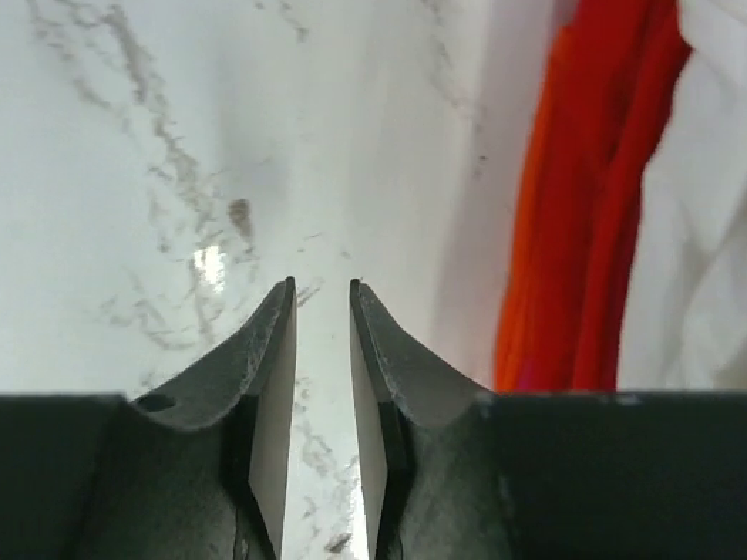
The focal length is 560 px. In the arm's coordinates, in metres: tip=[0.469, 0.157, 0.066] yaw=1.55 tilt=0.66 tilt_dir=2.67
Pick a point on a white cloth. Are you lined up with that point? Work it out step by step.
White cloth: at (706, 307)
Going straight down, the gripper lands at: (277, 243)
Gap right in the image ≈ 0.095 m
Gap up in the image ≈ -0.002 m
Image right, in the arm's axes = (cos(yaw), sin(yaw)) = (cos(1.55), sin(1.55)) = (0.021, 1.000)
Image up, in the arm's axes = (-sin(yaw), cos(yaw)) = (-1.000, 0.021)
Move = gap right * image right + gap up * image up = 0.095 * (0.021, 1.000) + (-0.002) * (-1.000, 0.021) = (0.004, 0.095) m
Goal = tip + move = (0.469, 0.157) + (0.004, 0.095) = (0.473, 0.252) m
Distance to move = sqrt(0.004^2 + 0.095^2) = 0.095 m
Lined up (within 0.02 m)? 0.095 >= 0.02, so no
